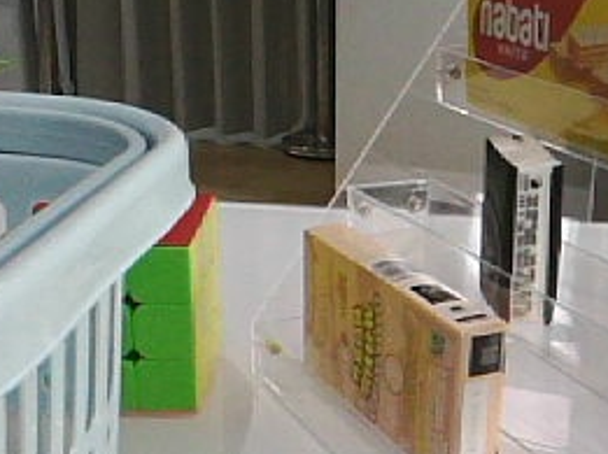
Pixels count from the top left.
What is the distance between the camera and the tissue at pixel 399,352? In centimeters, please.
51.7
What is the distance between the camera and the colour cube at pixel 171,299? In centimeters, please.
56.4
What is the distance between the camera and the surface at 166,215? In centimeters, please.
33.1
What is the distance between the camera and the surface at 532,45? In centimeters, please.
54.9
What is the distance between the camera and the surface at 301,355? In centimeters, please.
61.7
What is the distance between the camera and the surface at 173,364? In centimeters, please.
57.5
